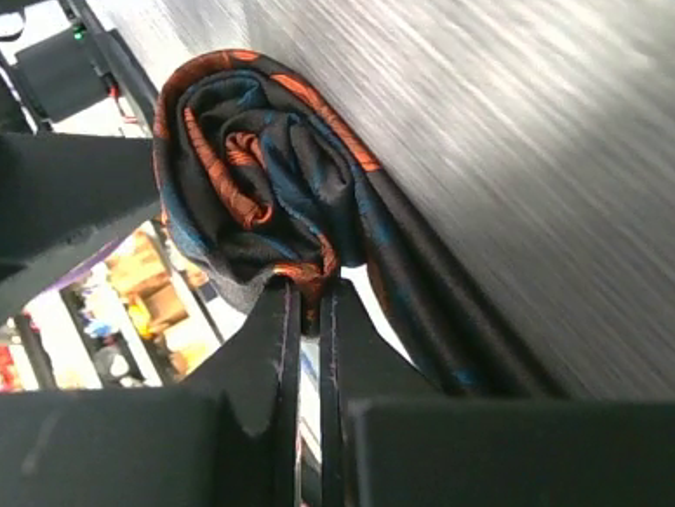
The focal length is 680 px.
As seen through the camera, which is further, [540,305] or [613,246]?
[540,305]

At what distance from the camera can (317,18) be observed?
120mm

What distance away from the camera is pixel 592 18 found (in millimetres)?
61

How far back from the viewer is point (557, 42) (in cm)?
6.7

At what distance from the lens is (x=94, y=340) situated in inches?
123.15

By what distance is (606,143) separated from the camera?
0.227 ft

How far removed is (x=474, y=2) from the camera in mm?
76

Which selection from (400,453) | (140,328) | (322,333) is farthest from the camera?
(140,328)

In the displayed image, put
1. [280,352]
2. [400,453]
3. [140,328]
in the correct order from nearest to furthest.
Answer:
1. [400,453]
2. [280,352]
3. [140,328]

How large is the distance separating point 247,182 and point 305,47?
30mm

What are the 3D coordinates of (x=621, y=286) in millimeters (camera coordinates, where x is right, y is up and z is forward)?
(33, -4, 81)

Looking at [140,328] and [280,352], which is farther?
[140,328]

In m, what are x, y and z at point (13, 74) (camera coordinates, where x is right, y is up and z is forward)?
(-0.242, 0.134, 0.495)

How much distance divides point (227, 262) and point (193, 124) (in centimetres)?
3.1

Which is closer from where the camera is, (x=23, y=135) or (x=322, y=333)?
(x=322, y=333)

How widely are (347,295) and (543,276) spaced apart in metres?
0.042

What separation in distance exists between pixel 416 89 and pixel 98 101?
18.77 inches

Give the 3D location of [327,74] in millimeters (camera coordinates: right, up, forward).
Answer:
(-2, 35, 130)

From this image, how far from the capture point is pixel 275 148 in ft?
0.457

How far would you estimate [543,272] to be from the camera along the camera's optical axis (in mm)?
96

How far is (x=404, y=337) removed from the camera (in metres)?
0.127
